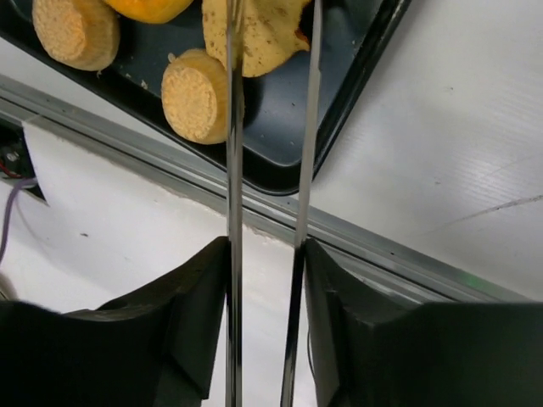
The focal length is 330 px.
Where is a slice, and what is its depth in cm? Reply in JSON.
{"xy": [76, 30], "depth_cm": 24.0}
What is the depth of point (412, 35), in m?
0.190
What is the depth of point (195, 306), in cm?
8.6
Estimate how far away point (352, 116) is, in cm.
22.8
